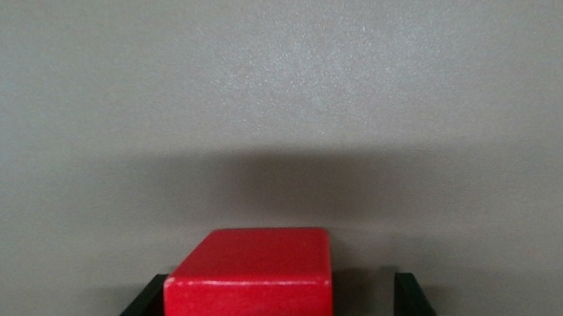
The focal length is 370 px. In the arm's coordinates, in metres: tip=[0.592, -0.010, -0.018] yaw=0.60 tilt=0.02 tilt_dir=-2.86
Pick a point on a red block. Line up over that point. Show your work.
Red block: pixel (253, 297)
Where the gripper would land: (285, 282)
Gap right in the image: about -0.004 m
Gap up in the image: about 0.021 m (measured in the arm's xy plane; from this camera angle, the point appears below the landing spot)
Image right, in the arm's axes = (cos(yaw), sin(yaw)) = (cos(0.60), sin(0.60)) = (0.825, 0.565)
Image up, in the arm's axes = (-sin(yaw), cos(yaw)) = (-0.565, 0.825)
Move = gap right * image right + gap up * image up = -0.004 * (0.825, 0.565) + 0.021 * (-0.565, 0.825) = (-0.015, 0.015) m
Target = tip + move = (0.592, -0.010) + (-0.015, 0.015) = (0.577, 0.005) m
Distance to move = sqrt((-0.015)^2 + 0.015^2) = 0.021 m
Lined up before moving (within 0.02 m)? 0.021 >= 0.02, so no
